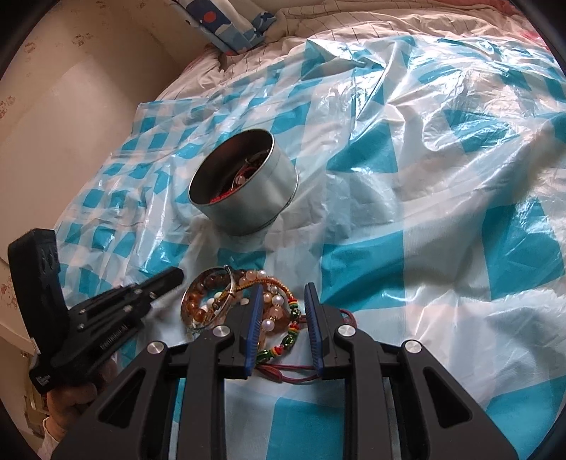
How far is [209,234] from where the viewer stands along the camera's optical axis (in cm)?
21.6

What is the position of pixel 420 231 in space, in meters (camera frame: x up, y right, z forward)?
(0.003, 0.075, 0.103)

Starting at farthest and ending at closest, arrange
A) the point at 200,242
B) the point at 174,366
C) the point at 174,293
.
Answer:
the point at 200,242 > the point at 174,293 > the point at 174,366

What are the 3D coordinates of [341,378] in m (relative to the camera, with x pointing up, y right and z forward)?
(-0.050, 0.020, 0.064)

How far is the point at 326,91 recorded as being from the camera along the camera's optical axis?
0.830ft

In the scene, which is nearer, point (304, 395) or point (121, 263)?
point (304, 395)

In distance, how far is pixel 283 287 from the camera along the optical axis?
0.136 m

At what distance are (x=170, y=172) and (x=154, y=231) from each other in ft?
0.409

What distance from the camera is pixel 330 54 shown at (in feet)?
0.993

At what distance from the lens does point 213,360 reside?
0.203 feet

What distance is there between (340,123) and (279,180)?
107 mm

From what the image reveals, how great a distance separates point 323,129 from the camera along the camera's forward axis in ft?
0.719

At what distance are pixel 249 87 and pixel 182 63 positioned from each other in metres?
0.898

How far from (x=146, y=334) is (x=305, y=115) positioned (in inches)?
12.16

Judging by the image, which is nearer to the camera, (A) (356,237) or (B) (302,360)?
(B) (302,360)

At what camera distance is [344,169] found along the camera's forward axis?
0.505ft

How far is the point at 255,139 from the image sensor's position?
0.205 m

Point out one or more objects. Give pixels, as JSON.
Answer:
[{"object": "blue patterned pillow", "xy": [234, 25]}, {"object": "beaded cord bracelet", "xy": [286, 341]}, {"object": "beige wall", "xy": [70, 123]}]
